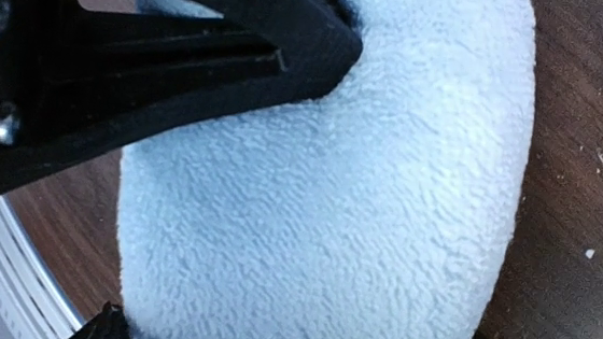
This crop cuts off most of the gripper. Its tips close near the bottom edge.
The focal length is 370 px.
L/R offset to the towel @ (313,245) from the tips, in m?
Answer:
0.007 m to the right.
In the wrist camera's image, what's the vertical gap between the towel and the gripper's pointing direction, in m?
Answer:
0.039 m up.
